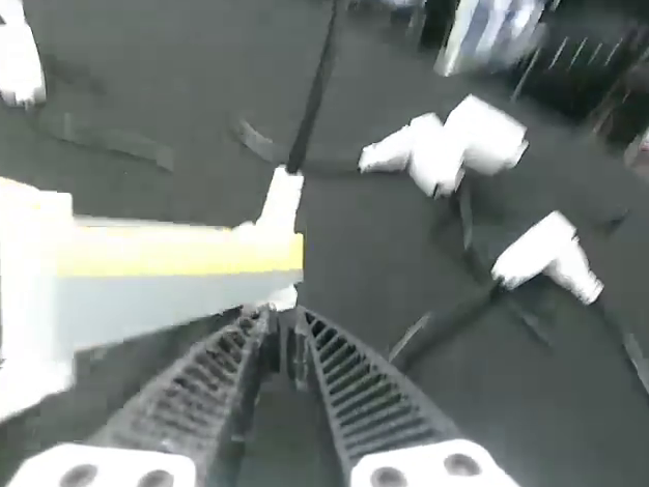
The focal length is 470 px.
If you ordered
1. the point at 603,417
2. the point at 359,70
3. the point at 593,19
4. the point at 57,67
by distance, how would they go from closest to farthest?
the point at 603,417 < the point at 57,67 < the point at 359,70 < the point at 593,19

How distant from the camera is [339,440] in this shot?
81 millimetres

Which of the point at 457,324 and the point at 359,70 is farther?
the point at 359,70

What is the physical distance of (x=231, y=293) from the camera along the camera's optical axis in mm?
109

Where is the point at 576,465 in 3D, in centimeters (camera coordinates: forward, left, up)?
(25.6, -13.5, -11.9)

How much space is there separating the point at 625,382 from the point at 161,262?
29.9cm

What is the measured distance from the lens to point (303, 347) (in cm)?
11.8

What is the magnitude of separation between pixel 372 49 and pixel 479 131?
0.180 m

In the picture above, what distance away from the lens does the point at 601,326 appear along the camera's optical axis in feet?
1.012

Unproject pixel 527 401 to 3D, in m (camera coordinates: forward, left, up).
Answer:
(0.272, -0.115, -0.090)

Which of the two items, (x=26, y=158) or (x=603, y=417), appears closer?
(x=603, y=417)

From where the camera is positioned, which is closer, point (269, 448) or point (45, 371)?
point (45, 371)

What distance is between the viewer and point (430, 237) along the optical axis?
32.9 centimetres

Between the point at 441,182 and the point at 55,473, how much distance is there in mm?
317

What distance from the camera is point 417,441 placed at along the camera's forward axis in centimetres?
8.2

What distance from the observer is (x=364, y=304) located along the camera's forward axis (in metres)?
0.291

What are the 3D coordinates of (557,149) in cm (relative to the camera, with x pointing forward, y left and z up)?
(40.5, -19.8, 8.0)

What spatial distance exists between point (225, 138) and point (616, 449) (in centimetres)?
31.8

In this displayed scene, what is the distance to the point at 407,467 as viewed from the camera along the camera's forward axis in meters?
0.073

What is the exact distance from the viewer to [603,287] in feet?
1.071

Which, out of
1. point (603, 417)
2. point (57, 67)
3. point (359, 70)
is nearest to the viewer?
point (603, 417)

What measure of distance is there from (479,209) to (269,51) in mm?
234

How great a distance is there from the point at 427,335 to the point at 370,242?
7.1 centimetres
